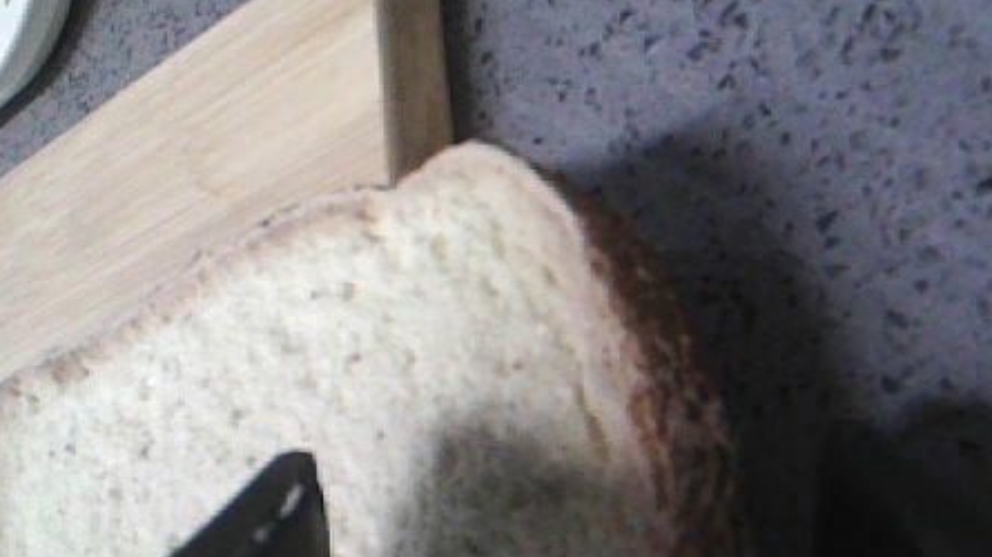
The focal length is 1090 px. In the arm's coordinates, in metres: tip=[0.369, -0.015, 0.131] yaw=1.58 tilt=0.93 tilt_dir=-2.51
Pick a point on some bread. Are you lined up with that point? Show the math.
Bread: at (480, 382)
Going straight down, the gripper lands at: (590, 520)
Error right in the picture ≈ -0.015 m
Error up in the picture ≈ 0.016 m
Picture right, in the arm's axes = (cos(yaw), sin(yaw)) = (cos(1.58), sin(1.58)) = (-0.009, 1.000)
Picture up, in the arm's axes = (-sin(yaw), cos(yaw)) = (-1.000, -0.009)
Move = error right × picture right + error up × picture up = -0.015 × (-0.009, 1.000) + 0.016 × (-1.000, -0.009) = (-0.016, -0.015) m
Goal = tip + move = (0.369, -0.015) + (-0.016, -0.015) = (0.353, -0.030) m
Length of the move = √((-0.016)² + (-0.015)²) = 0.022 m
Lined up (within 0.02 m)? 0.022 ≥ 0.02, so no
